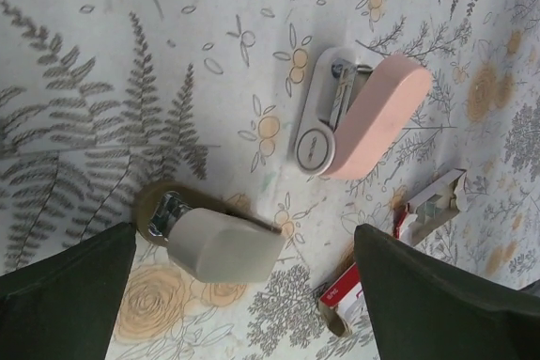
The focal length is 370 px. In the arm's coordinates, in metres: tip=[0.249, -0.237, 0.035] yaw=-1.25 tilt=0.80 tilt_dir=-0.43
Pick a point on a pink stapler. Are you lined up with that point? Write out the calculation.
Pink stapler: at (358, 104)
Spot straight below the gripper: (241, 230)
Offset right in the image ≈ 0.059 m
Offset up in the image ≈ 0.048 m
Image right, in the arm's axes = (cos(yaw), sin(yaw)) = (cos(-1.25), sin(-1.25)) = (0.315, -0.949)
Image up, in the arm's axes = (-sin(yaw), cos(yaw)) = (0.949, 0.315)
Move = offset right × image right + offset up × image up = 0.059 × (0.315, -0.949) + 0.048 × (0.949, 0.315) = (0.064, -0.041) m
Goal = tip + move = (0.249, -0.237) + (0.064, -0.041) = (0.313, -0.278) m
Length of the move = √(0.064² + (-0.041)²) = 0.076 m
Lined up (within 0.02 m)? 0.076 ≥ 0.02, so no
